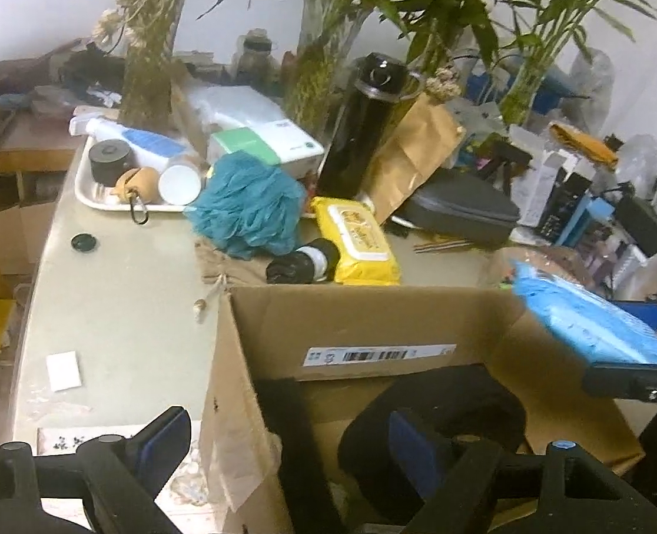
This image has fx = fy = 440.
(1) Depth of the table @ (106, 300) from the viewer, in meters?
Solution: 0.402 m
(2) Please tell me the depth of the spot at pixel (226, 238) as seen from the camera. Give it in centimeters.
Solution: 44.9 cm
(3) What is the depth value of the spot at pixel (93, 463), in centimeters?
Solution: 7.5 cm
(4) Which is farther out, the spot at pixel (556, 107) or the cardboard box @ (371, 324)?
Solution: the spot at pixel (556, 107)
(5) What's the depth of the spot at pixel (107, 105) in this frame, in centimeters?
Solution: 72.2 cm
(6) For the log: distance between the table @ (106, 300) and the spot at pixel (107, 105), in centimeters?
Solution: 51.3 cm
